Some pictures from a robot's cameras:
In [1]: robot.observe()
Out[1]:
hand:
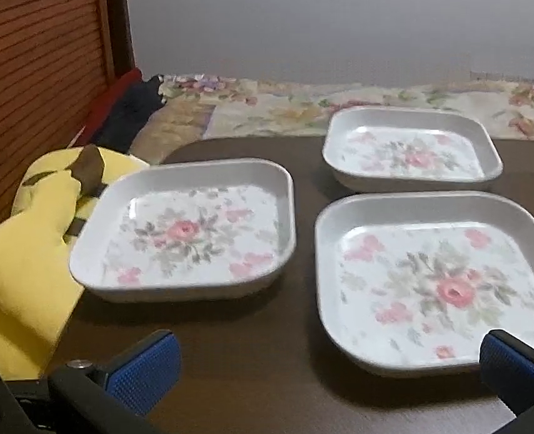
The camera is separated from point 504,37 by 1.9 metres.
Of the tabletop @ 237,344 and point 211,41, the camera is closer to the tabletop @ 237,344.
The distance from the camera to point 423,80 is 2.1 metres.
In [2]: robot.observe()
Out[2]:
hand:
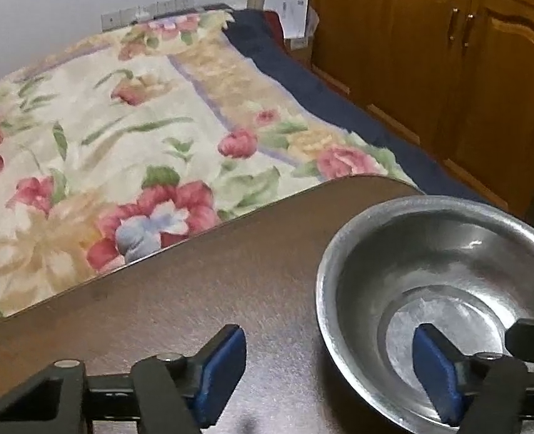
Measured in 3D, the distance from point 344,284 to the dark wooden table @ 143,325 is 0.1 metres.
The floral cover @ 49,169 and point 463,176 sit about 1.2 metres from each other.
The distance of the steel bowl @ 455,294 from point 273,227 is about 0.1 metres.
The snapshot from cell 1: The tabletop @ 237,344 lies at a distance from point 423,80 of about 2.2 metres.
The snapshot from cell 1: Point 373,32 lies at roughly 2.0 metres from the camera.
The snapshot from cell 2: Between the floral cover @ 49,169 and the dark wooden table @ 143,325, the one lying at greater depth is the floral cover.
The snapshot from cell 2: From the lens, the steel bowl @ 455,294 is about 0.2 metres away.
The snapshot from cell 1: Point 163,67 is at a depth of 2.3 metres.
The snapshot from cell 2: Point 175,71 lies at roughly 1.0 metres from the camera.
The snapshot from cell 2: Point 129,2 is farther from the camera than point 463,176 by 0.4 metres.
